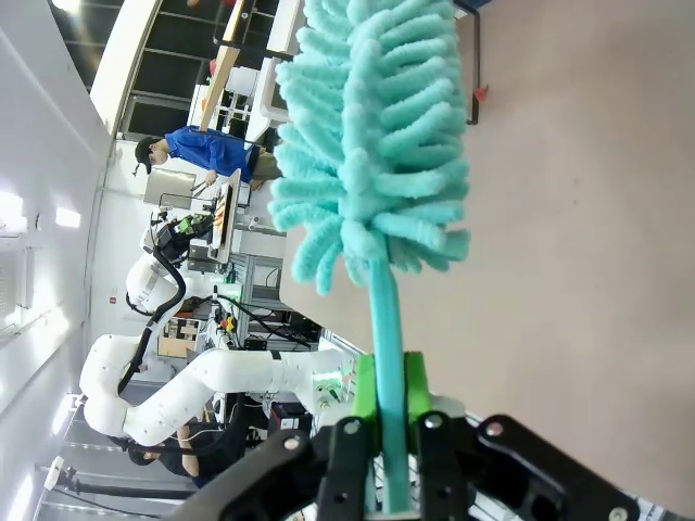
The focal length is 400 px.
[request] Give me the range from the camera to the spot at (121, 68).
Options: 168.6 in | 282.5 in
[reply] 168.6 in
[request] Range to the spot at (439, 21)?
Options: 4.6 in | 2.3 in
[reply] 4.6 in
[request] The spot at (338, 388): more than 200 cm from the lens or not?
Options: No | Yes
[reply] No
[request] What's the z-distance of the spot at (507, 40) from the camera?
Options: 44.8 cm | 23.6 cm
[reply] 44.8 cm
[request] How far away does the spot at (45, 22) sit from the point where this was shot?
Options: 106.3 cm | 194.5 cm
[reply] 194.5 cm
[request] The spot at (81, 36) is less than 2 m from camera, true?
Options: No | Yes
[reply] No
